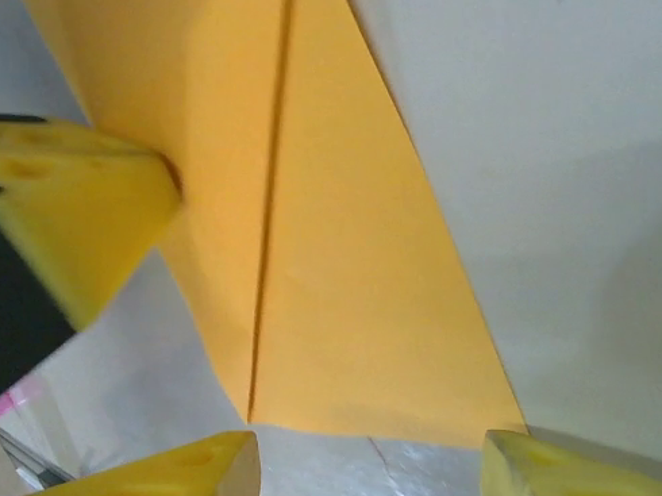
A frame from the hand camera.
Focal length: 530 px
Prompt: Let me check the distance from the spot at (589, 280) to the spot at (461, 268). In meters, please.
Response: 0.021 m

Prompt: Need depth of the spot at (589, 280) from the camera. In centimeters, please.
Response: 7.3 cm

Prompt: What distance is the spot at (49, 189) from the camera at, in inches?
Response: 4.4 in

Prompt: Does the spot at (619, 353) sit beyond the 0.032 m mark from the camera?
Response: Yes

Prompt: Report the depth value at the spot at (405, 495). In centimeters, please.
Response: 12.5 cm

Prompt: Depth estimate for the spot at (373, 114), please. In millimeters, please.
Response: 86 mm

